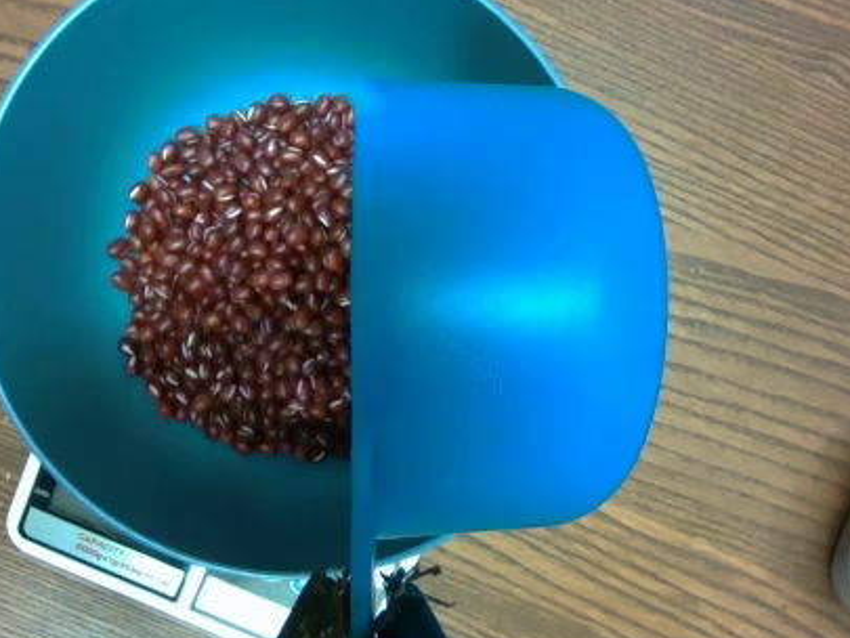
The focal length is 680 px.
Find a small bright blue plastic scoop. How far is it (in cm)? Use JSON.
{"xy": [508, 246], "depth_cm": 9.2}
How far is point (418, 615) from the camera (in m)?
0.078
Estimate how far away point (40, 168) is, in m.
0.188
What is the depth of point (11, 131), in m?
0.173
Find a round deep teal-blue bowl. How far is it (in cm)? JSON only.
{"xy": [156, 57], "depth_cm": 19.5}
